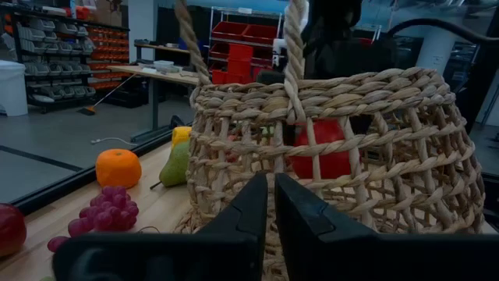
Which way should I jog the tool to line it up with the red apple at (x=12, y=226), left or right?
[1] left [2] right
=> 1
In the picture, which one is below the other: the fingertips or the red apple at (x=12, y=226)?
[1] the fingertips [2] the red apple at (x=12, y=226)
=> 2
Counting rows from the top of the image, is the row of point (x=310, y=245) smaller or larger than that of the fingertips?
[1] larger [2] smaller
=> 1
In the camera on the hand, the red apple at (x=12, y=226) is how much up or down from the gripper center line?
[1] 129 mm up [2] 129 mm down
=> 2
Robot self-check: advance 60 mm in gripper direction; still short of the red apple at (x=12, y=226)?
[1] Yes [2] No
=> 1
